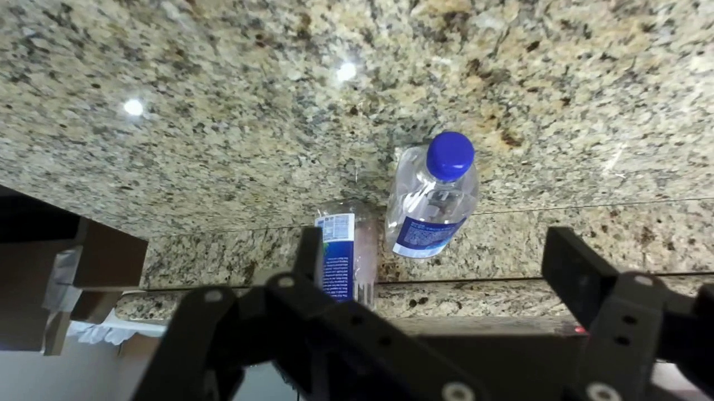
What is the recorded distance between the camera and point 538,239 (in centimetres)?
45.0

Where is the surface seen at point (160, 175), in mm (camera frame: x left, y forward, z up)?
(193, 398, 25)

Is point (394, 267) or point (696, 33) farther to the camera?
point (394, 267)

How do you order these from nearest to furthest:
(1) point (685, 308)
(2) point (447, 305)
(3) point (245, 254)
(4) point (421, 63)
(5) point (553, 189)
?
1. (1) point (685, 308)
2. (4) point (421, 63)
3. (5) point (553, 189)
4. (2) point (447, 305)
5. (3) point (245, 254)

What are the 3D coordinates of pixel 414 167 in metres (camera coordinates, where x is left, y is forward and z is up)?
(-0.041, 0.304, 0.025)

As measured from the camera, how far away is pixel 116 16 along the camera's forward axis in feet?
0.710

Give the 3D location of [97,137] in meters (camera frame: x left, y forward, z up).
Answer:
(0.213, 0.332, 0.052)

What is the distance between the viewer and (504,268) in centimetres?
44.8

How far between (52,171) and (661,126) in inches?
20.76

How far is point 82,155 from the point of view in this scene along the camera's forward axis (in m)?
0.362

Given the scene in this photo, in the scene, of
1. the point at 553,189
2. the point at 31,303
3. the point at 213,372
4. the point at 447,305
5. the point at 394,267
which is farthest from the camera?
the point at 31,303

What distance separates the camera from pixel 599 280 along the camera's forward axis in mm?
126

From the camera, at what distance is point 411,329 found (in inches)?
18.03

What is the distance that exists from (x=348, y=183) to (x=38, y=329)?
118.15 inches

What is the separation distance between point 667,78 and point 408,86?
0.519 feet

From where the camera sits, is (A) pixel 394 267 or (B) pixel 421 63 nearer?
(B) pixel 421 63

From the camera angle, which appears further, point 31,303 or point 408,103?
point 31,303

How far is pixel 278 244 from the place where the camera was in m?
0.535

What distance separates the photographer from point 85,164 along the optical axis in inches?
14.88

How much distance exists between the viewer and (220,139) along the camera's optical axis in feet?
1.090

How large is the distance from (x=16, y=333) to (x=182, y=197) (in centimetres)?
297.5

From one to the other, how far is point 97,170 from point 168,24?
0.768 feet

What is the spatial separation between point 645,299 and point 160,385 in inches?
4.58
